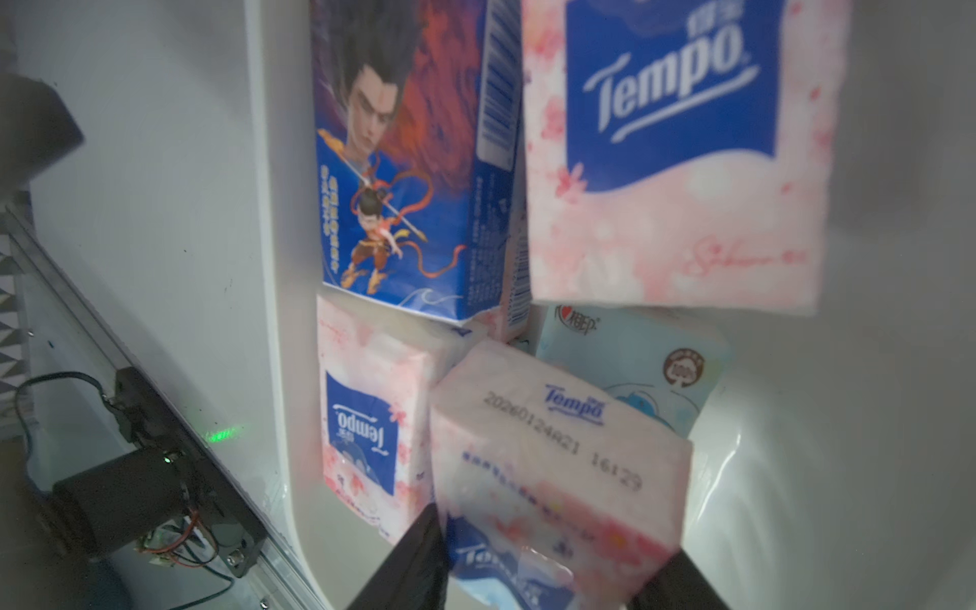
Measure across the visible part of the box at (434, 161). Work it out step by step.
True size ≈ 5.2 cm
Endpoints: (318, 161), (514, 161)
Size in the image = 514 − 318 = 196 px
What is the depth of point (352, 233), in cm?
9.1
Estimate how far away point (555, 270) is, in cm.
6.3
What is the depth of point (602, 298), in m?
0.061
